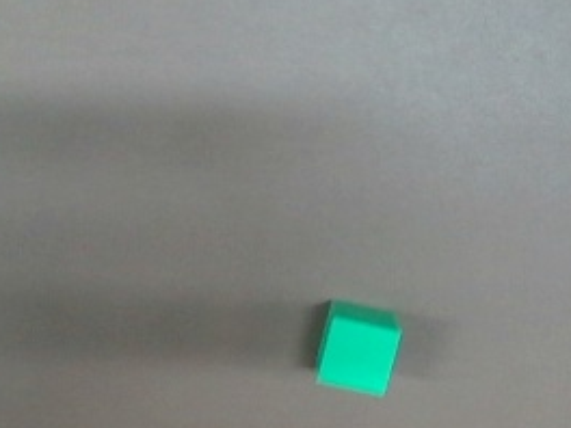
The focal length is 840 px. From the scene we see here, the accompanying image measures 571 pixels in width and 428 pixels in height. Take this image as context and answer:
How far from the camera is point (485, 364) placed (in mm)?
447

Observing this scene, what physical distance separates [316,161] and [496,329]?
0.434 feet

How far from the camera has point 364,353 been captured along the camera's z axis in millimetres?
415

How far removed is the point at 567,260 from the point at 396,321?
0.315 feet

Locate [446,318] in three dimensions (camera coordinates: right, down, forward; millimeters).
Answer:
(87, 57, 443)

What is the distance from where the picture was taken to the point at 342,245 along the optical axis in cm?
43.9

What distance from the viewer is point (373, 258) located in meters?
0.44

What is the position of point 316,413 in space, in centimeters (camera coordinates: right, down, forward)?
(1.7, 11.1, 45.5)

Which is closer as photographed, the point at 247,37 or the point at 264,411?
the point at 247,37

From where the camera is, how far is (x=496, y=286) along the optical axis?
17.30 inches

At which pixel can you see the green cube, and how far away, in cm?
(353, 349), 41.6 cm

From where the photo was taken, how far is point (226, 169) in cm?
43.5

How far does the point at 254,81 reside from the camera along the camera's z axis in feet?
1.40

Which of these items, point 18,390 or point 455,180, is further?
point 18,390

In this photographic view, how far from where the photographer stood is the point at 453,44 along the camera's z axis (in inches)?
16.53

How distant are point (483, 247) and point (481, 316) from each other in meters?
0.04

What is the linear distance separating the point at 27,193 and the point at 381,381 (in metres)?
0.20
